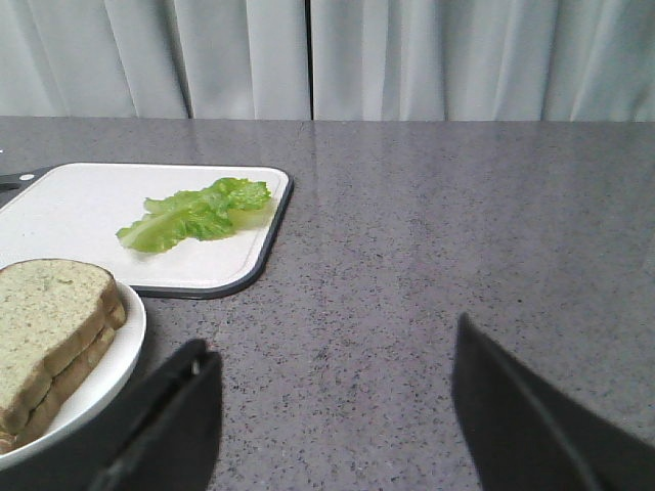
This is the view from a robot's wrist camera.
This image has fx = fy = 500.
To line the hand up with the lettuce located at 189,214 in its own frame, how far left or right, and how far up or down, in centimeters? Left by 13.9 cm / down by 8.6 cm.
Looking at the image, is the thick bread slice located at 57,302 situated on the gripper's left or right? Left.
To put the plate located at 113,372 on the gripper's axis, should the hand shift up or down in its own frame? Down.
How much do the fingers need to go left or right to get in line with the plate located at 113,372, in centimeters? Left by 14.9 cm.
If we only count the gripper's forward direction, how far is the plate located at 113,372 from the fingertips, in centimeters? 19.2 cm.
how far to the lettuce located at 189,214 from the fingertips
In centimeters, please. 40.9 cm.
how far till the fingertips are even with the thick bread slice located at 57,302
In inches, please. 8.7 in.
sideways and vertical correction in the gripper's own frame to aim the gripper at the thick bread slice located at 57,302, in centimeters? Left by 19.3 cm / down by 10.0 cm.
